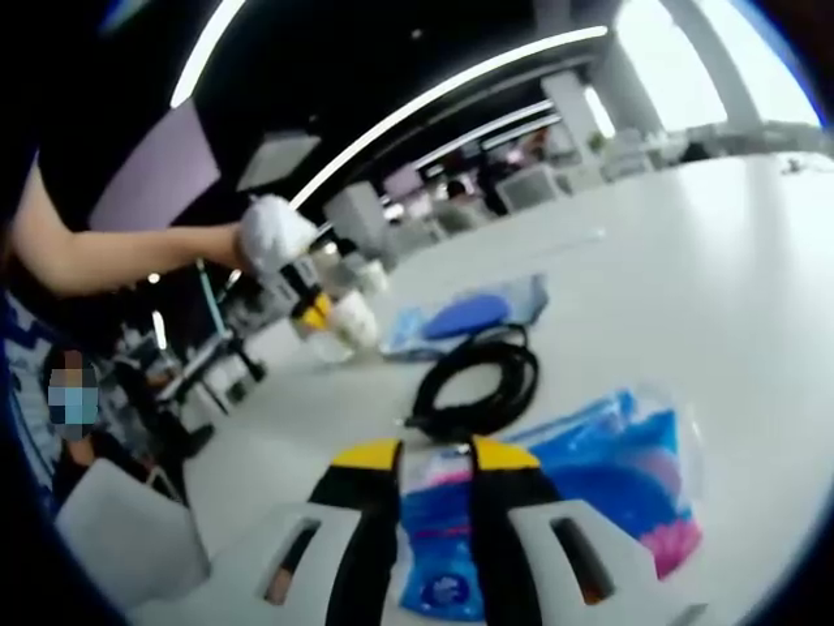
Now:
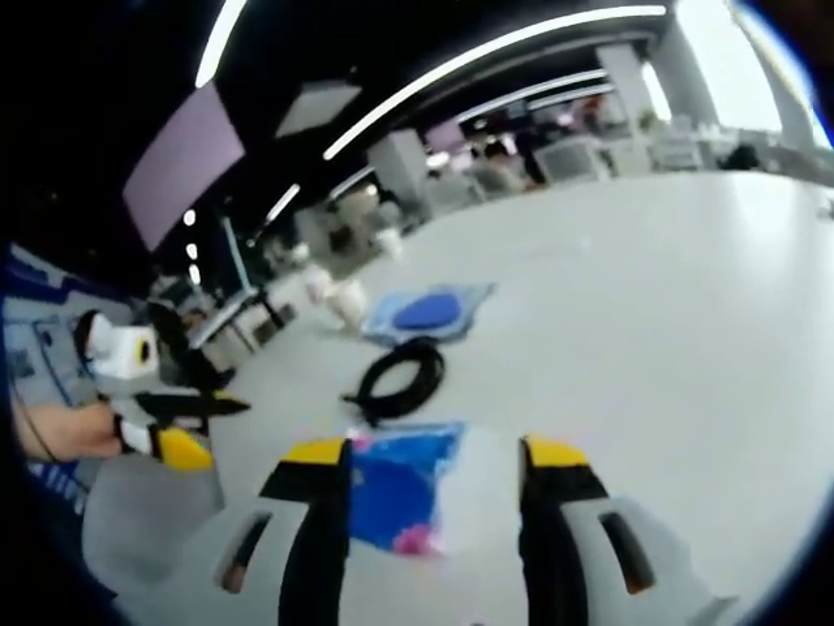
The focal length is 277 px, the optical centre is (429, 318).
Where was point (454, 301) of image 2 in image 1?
[497, 298]
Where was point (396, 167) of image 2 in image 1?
[356, 220]
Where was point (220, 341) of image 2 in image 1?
[191, 399]
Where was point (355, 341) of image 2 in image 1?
[373, 367]
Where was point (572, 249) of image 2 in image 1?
[592, 239]
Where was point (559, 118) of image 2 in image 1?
[508, 156]
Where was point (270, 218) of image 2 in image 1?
[234, 278]
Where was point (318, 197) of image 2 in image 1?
hidden
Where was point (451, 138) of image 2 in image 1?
[409, 185]
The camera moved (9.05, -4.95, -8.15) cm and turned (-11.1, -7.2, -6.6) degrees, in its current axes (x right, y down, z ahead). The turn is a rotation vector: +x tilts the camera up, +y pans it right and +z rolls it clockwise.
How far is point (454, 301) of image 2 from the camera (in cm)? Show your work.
Match in image 1: (497, 298)
Lens distortion: small
Corrected for the turn = (497, 298) rotated by (11.1, 7.2, 6.6) degrees = (543, 251)
Disparity in x = 543 - 454 = 89 px
Pixels from centre = 543 - 429 = 114 px
Depth = (focal length * move right - pixels from centre * move ahead) / disparity = (277 * 9.05 - 114 * (-8.15)) / 89 = (2506.85 - (-929.1)) / 89 = 3435.95 / 89 = 38.6 cm
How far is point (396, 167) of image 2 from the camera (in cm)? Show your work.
Match in image 1: (356, 220)
Lens distortion: too large to triangulate
Estimated depth: about 429.1 cm
